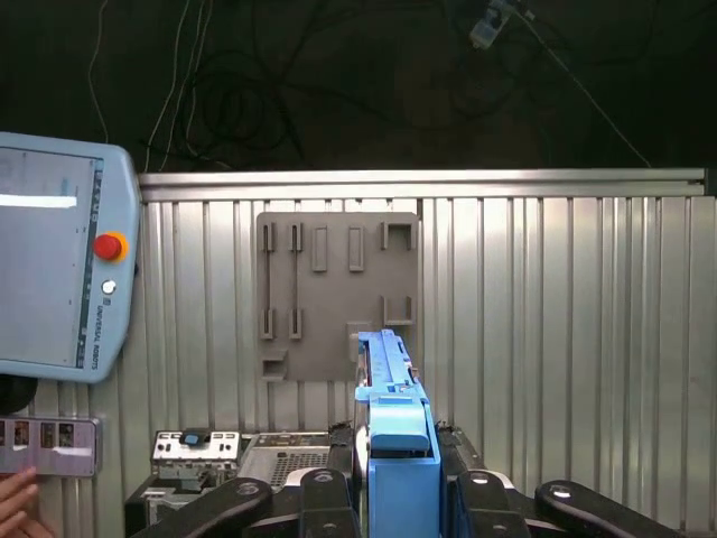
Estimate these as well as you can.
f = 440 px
Estimate how far the surface at (288, 442) lies from the surface at (633, 226) in the physical scene. In mm, please.
=> 530 mm or so.
Estimate how far the surface at (157, 473) lies from the surface at (176, 360) in the physical scene. In mm, please.
=> 155 mm or so.
Estimate how far the surface at (598, 72) lies from the surface at (680, 311) in the physical scene. In mm, please.
=> 1118 mm or so.
The surface at (137, 268) — depth, in mm?
=> Estimated at 570 mm.
Compute the depth of the surface at (680, 311) in camera coordinates. In mm, please.
=> Its depth is about 592 mm.
Depth to the surface at (288, 442), please. In mm, please.
=> Somewhere near 547 mm.
